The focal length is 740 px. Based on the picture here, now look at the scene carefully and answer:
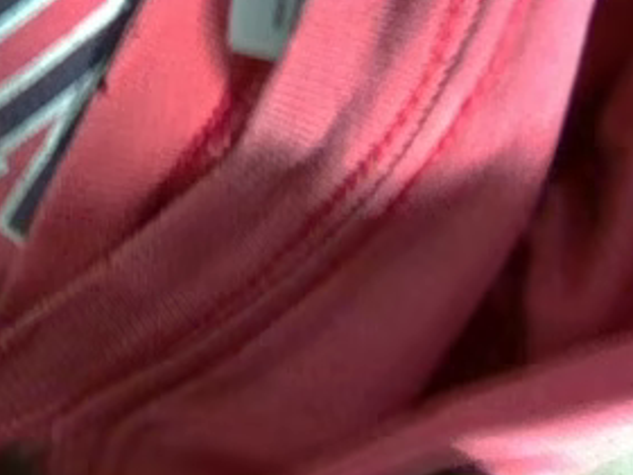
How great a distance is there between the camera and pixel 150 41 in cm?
9.8

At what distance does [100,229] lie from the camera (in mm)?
102

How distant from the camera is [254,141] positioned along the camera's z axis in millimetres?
98

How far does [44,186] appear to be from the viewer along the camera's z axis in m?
0.10

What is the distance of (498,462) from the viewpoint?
0.10 meters

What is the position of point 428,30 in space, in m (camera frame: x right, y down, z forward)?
(0.014, -0.026, 0.094)

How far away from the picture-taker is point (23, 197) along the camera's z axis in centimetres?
10.2

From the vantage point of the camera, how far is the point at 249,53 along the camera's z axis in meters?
0.10

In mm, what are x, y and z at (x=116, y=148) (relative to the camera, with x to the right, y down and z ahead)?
(-28, -12, 100)

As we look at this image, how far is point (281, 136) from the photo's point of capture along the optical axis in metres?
0.10

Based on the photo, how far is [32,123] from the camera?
99 mm

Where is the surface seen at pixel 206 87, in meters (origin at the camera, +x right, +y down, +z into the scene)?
(-0.015, -0.020, 0.099)
